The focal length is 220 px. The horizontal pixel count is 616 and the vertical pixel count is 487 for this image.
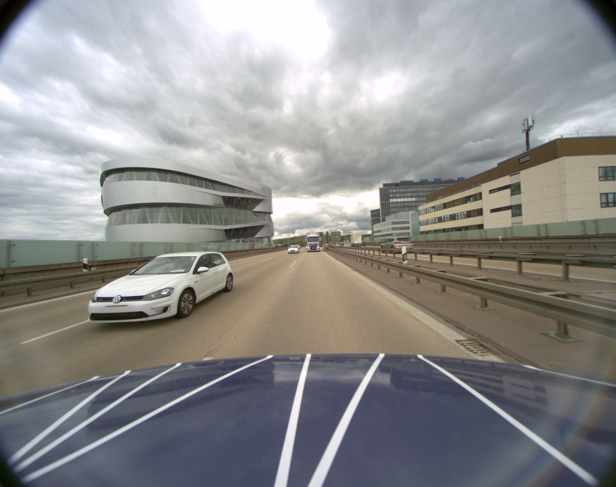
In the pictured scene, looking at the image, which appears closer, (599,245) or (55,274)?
(55,274)

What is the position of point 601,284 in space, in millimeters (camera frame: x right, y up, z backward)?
(6722, -878, -4969)

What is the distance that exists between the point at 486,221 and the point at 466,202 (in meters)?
18.0

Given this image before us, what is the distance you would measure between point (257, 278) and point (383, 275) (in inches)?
241

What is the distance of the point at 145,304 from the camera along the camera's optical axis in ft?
13.8

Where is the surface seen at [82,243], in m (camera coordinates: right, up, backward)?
(-10.73, 0.13, -10.23)

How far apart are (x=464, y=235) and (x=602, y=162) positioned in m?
28.7

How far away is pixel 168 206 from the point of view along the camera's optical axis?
74.5 metres

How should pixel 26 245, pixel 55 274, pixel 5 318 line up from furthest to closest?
pixel 55 274, pixel 26 245, pixel 5 318

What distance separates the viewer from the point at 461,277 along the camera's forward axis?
6.50m

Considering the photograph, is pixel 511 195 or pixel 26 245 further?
pixel 511 195

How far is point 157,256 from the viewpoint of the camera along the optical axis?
49.9 ft

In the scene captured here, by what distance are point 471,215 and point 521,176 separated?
2329 centimetres

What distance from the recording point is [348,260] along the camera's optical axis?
16.8m

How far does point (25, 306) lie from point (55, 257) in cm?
341

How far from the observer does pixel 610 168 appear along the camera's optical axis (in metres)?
34.6

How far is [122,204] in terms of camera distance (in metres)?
69.8

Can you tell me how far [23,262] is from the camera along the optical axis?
816cm

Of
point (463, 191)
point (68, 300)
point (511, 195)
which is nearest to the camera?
point (68, 300)

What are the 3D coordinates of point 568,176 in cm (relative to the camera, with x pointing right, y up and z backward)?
(3950, 1064, -3299)

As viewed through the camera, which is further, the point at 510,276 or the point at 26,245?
the point at 26,245

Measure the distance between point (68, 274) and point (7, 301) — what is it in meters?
2.44

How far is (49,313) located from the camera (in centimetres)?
608
